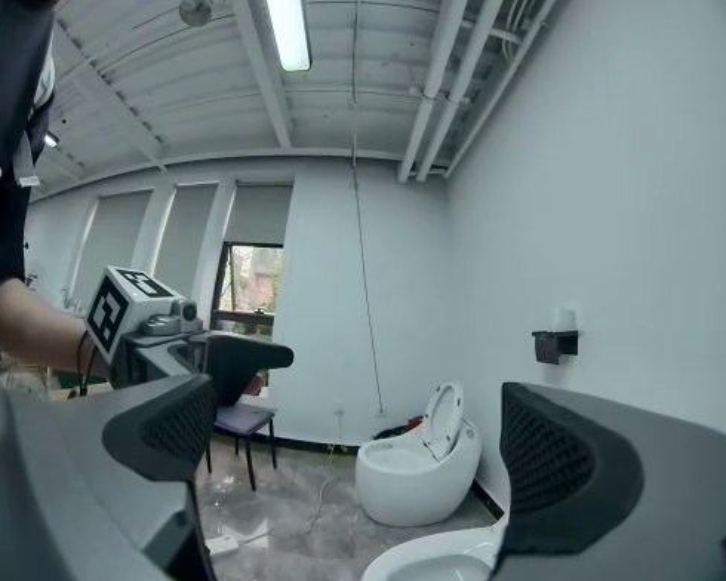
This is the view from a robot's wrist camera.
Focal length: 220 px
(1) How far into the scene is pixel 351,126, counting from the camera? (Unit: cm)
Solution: About 183.8 centimetres.
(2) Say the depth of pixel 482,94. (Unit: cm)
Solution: I'd estimate 131.6 centimetres.
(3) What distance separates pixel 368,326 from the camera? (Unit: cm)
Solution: I'd estimate 188.8 centimetres.
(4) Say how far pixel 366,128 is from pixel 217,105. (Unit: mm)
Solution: 1472 millimetres or so.
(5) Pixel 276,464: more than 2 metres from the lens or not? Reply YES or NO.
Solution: NO
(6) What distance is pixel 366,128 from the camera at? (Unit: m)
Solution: Somewhere near 1.853 metres.
